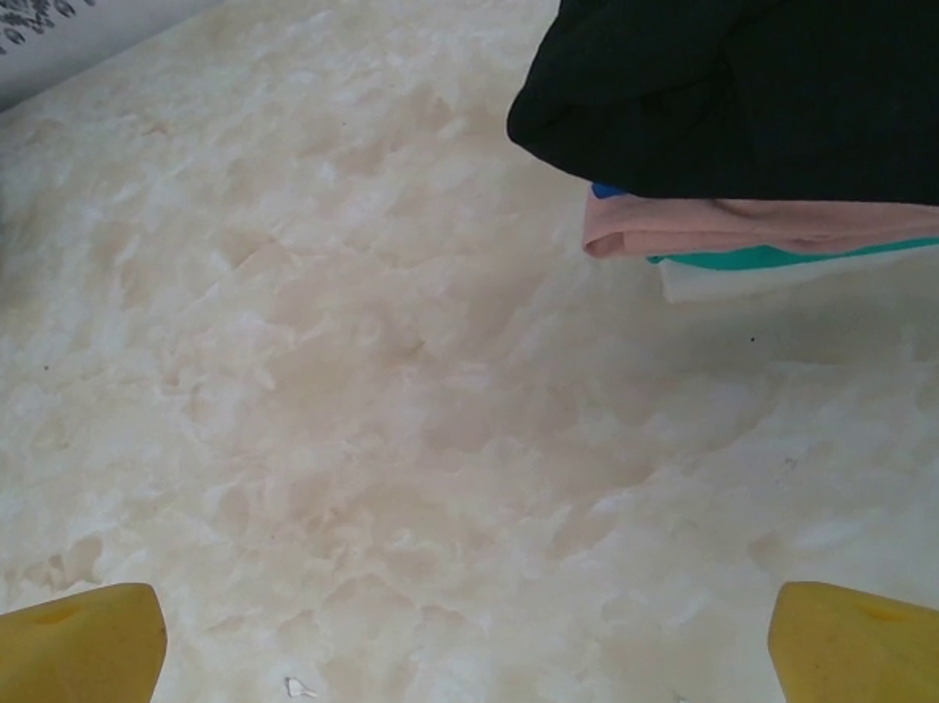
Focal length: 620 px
Question: Please say if the pink t-shirt at <716, 229> is on the left or right of the tool. Use a full sentence.
Answer: To grasp the pink t-shirt at <716, 229>, the jaws have to slide right.

Question: Please say if the black t-shirt at <764, 89> is on the left or right of the tool. Use a full sentence.
Answer: To grasp the black t-shirt at <764, 89>, the jaws have to slide right.

Question: Report the depth value at the pink t-shirt at <716, 229>. Use a full sentence.
Answer: The pink t-shirt at <716, 229> appears at a camera distance of 19.8 centimetres.

Question: The black t-shirt at <764, 89>: still ahead of the fingertips after they advance 19 centimetres in the direction they face? Answer yes or no.
Answer: No.

